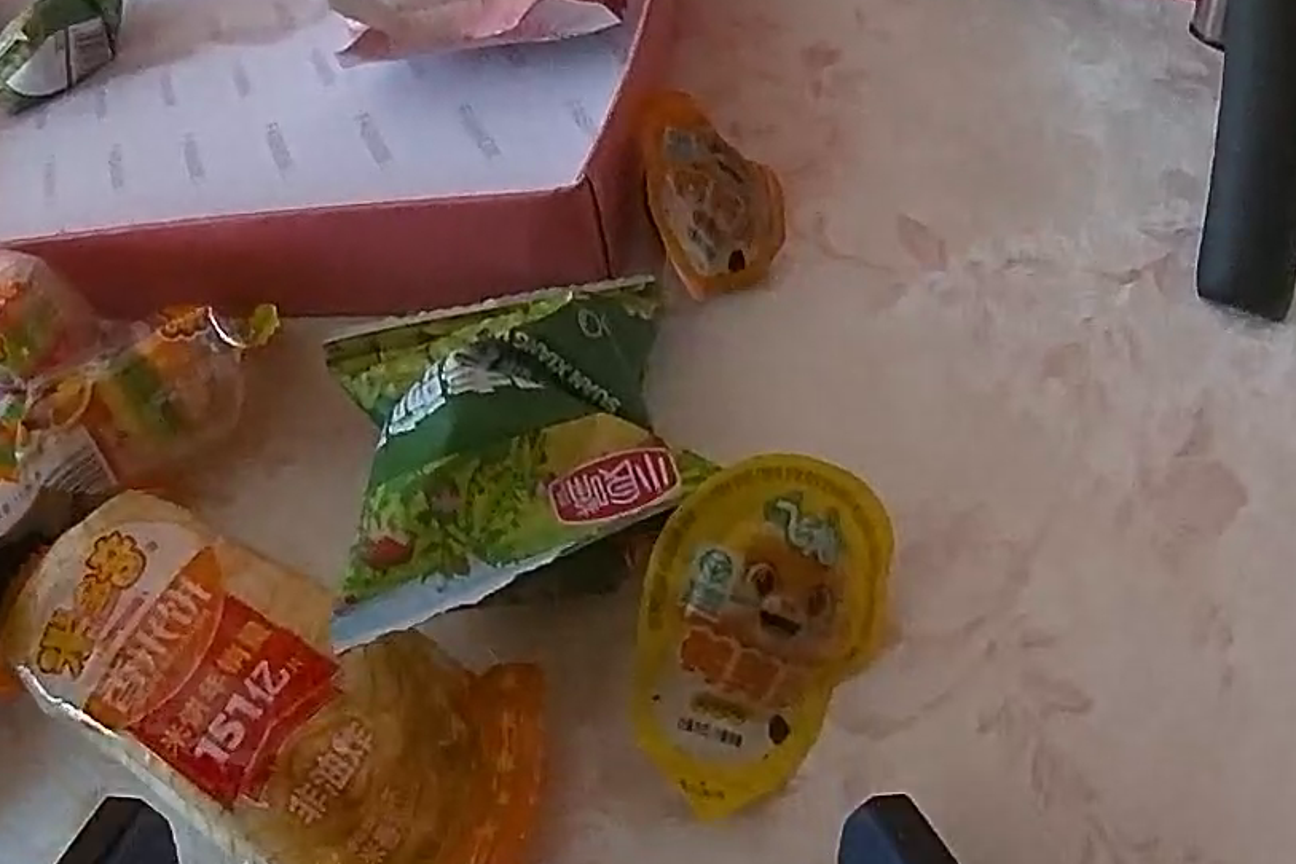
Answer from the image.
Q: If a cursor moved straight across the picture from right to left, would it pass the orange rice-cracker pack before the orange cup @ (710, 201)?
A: no
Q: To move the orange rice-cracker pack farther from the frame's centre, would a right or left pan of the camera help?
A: right
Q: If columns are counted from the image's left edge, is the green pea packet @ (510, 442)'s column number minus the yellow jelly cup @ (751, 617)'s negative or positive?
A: negative
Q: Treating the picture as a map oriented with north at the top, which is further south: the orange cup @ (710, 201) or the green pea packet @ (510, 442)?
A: the green pea packet
